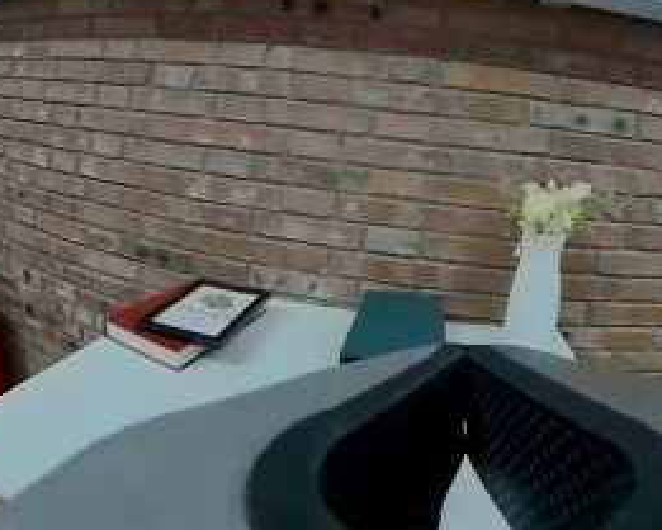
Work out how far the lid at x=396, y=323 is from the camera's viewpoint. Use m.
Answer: About 0.657 m.
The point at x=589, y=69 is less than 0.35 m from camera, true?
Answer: No.
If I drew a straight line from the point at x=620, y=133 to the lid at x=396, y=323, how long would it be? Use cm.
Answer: I'd say 58.9 cm.
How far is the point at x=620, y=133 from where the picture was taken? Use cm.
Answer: 59.2 cm, roughly.
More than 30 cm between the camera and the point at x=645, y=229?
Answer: Yes.
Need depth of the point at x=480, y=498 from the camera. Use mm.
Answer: The point at x=480, y=498 sits about 402 mm away.
